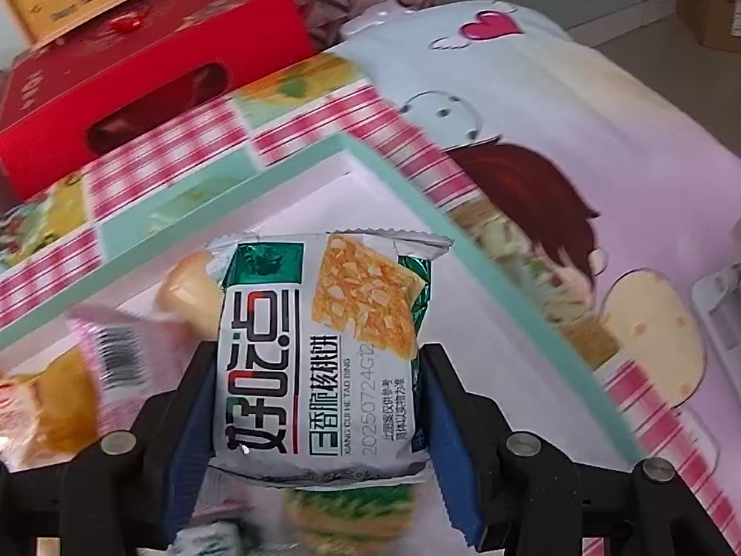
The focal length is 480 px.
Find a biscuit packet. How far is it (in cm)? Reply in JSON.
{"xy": [321, 316], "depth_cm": 11.2}
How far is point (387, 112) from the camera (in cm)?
31.2
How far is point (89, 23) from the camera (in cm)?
51.0
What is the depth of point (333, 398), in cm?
10.1
